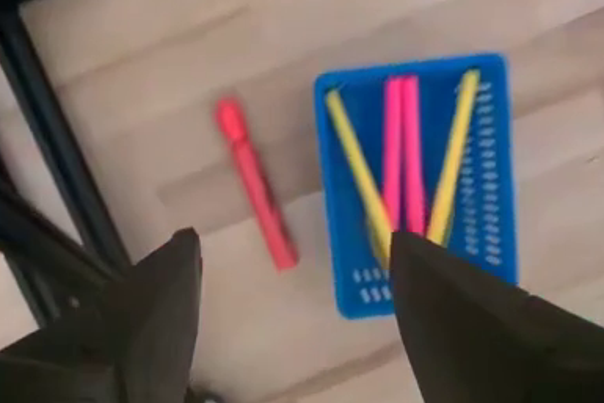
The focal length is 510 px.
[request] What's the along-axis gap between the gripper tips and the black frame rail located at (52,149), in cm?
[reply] 22.3
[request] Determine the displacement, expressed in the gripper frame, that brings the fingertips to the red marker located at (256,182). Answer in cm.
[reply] left by 0.7, then down by 7.5, then forward by 22.1
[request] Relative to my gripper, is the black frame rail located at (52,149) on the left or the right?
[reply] left
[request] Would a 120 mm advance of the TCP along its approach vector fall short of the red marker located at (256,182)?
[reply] Yes
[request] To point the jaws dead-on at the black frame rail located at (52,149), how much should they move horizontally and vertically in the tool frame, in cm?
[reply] left by 14.3, then down by 5.2
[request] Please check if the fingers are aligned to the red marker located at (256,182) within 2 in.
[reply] No
